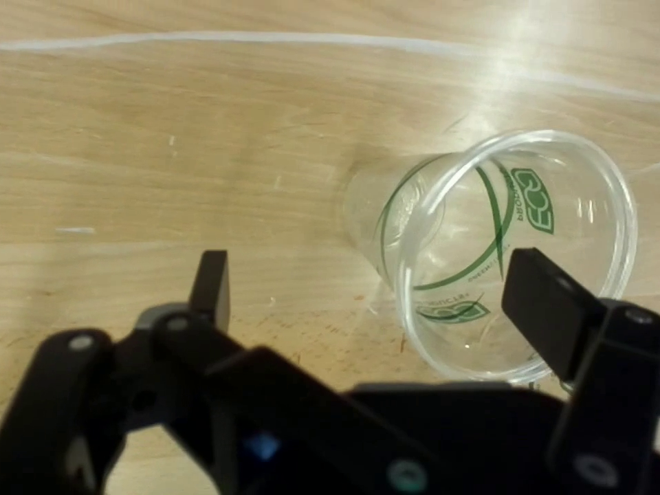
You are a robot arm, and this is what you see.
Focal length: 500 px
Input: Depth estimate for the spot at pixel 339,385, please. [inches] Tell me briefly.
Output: Approximately 12.1 inches.
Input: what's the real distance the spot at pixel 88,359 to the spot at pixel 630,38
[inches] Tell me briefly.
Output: Roughly 13.3 inches.
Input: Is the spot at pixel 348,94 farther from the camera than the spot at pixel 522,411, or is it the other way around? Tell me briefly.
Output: The spot at pixel 348,94 is further.
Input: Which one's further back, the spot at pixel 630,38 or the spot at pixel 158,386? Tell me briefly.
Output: Farther: the spot at pixel 630,38
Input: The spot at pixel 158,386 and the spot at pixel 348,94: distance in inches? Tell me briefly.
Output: approx 7.6 inches
